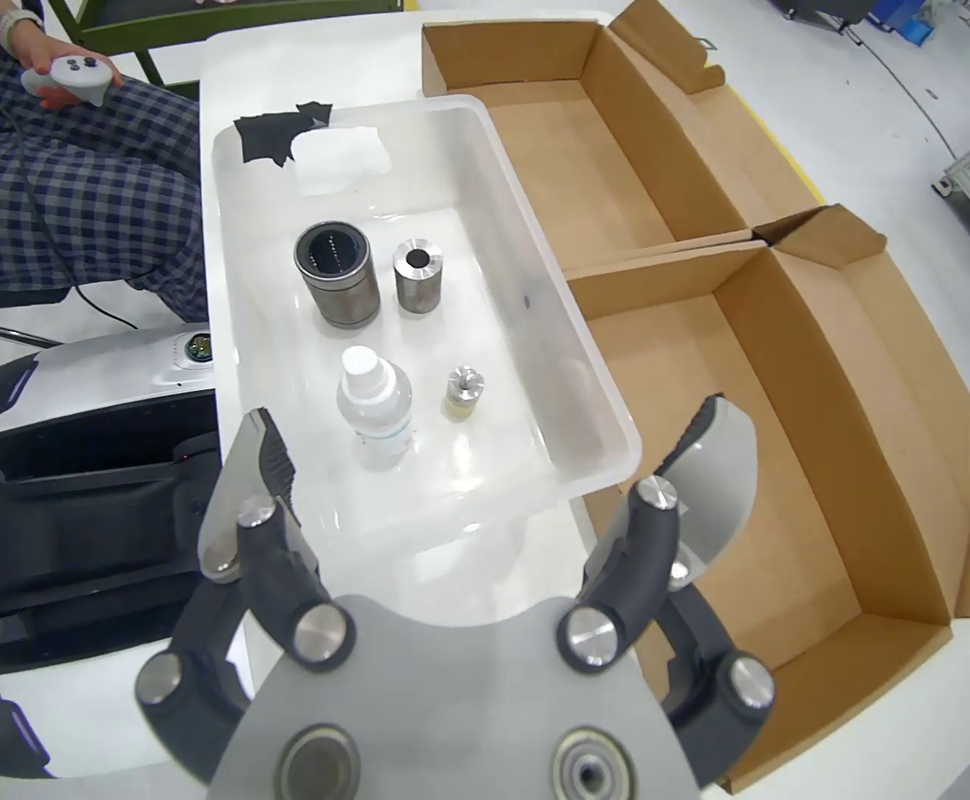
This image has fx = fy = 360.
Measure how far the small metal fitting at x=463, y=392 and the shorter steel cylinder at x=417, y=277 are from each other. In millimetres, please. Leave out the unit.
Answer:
95
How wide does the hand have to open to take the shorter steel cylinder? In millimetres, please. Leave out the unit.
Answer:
35
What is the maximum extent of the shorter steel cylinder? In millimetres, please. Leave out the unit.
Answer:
61
